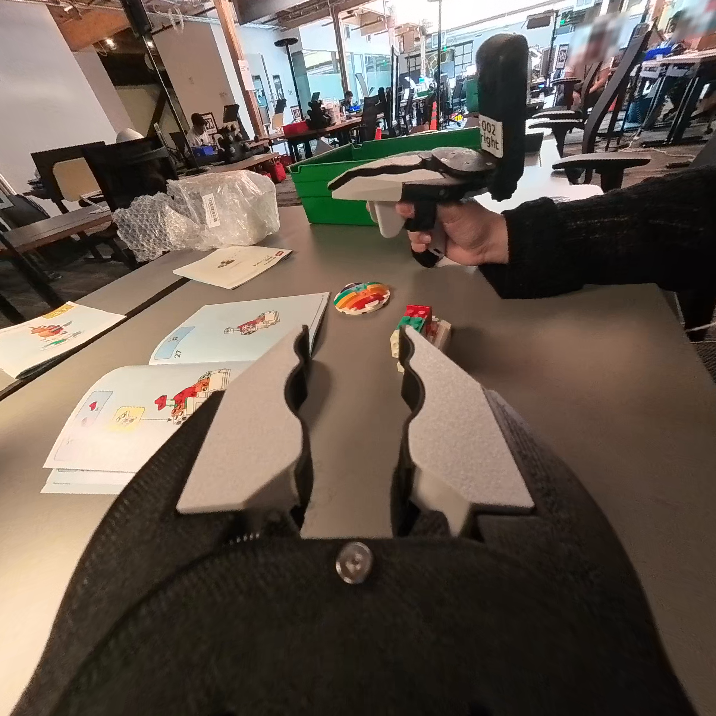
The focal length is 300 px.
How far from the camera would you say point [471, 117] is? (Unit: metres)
Point [471, 117] sits 3.16 m from the camera.
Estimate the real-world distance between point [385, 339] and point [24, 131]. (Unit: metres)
The 3D distance between point [385, 339] and point [24, 131] comes to 7.57 m.
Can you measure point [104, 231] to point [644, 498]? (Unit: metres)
Going straight from point [104, 231] to point [644, 498] covers 2.57 m.
